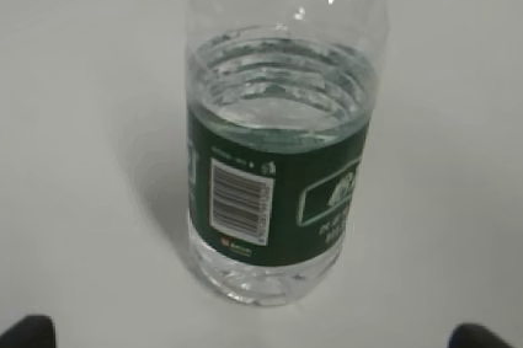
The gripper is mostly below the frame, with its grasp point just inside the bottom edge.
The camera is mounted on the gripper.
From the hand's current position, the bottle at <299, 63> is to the right.
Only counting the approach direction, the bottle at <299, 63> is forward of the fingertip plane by 3.0 in.
